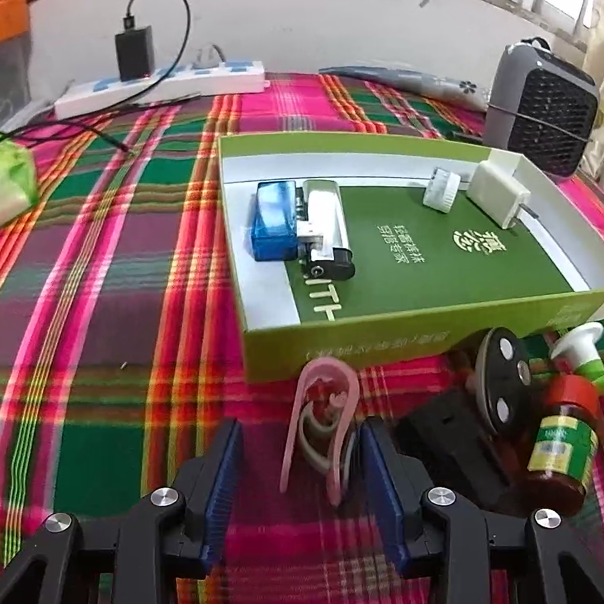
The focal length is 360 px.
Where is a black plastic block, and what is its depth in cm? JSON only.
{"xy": [454, 446], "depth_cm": 10.9}
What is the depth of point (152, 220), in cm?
19.4
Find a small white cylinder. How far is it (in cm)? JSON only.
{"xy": [442, 192], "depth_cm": 20.1}
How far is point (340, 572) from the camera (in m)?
0.101
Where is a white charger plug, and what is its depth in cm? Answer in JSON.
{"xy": [498, 192], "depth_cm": 20.6}
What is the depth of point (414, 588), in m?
0.098
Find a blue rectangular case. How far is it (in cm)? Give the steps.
Position in the image: (273, 218)
Edge pixels: (251, 222), (297, 220)
Size in pixels = sqrt((297 - 251)^2 + (222 - 220)^2) = 46 px
Actual size: about 2.2 cm
Distance = focal length * actual size / size in pixels = 360 * 2.2 / 46 = 17.2 cm
